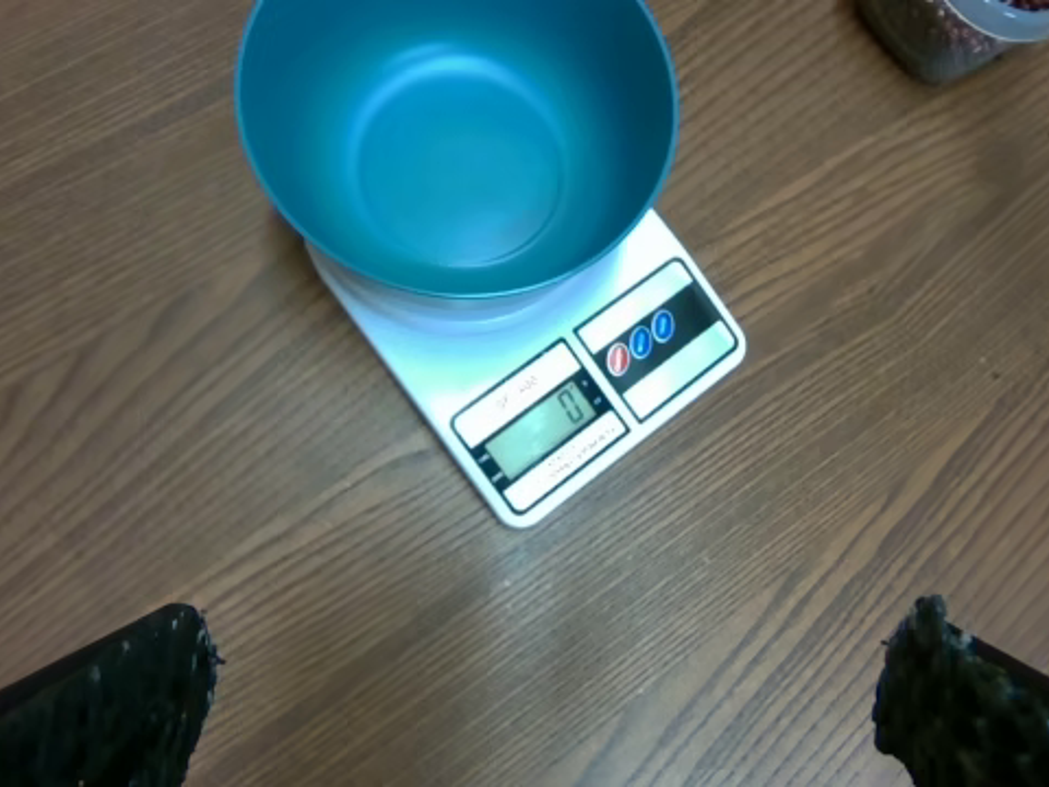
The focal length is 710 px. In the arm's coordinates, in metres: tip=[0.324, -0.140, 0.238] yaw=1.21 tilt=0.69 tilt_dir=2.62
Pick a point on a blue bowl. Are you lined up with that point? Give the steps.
Blue bowl: pixel (457, 121)
Going straight down, the gripper lands at: (487, 584)
Error right in the image ≈ -0.023 m
Error up in the image ≈ 0.208 m
Image right, in the arm's axes = (cos(yaw), sin(yaw)) = (cos(1.21), sin(1.21)) = (0.353, 0.936)
Image up, in the arm's axes = (-sin(yaw), cos(yaw)) = (-0.936, 0.353)
Move = error right × image right + error up × image up = -0.023 × (0.353, 0.936) + 0.208 × (-0.936, 0.353) = (-0.203, 0.052) m
New position = tip + move = (0.324, -0.140) + (-0.203, 0.052) = (0.121, -0.088) m
Distance to move = √((-0.203)² + 0.052²) = 0.210 m
Lined up (within 0.02 m)? 0.210 ≥ 0.02, so no
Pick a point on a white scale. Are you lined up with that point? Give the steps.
White scale: pixel (545, 374)
Going straight down, the gripper lands at: (487, 584)
Error right in the image ≈ 0.023 m
Error up in the image ≈ 0.095 m
Image right, in the arm's axes = (cos(yaw), sin(yaw)) = (cos(1.21), sin(1.21)) = (0.353, 0.936)
Image up, in the arm's axes = (-sin(yaw), cos(yaw)) = (-0.936, 0.353)
Move = error right × image right + error up × image up = 0.023 × (0.353, 0.936) + 0.095 × (-0.936, 0.353) = (-0.081, 0.055) m
New position = tip + move = (0.324, -0.140) + (-0.081, 0.055) = (0.243, -0.085) m
Distance to move = √((-0.081)² + 0.055²) = 0.098 m
Lined up (within 0.02 m)? 0.098 ≥ 0.02, so no
